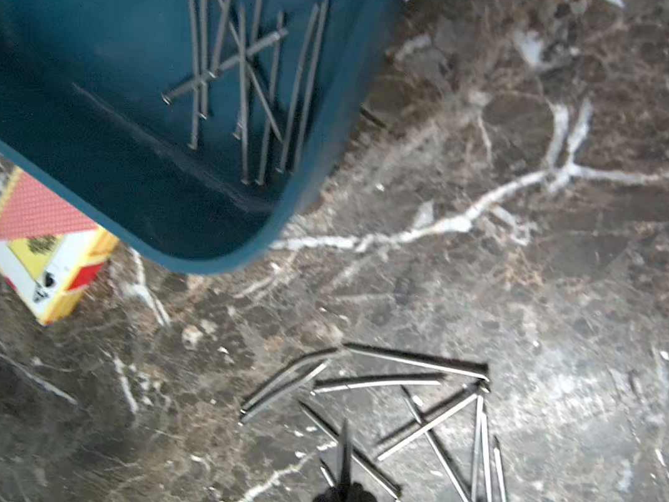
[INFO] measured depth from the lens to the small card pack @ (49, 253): 254mm
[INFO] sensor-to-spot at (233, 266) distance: 157mm
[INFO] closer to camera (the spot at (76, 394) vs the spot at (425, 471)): the spot at (425, 471)
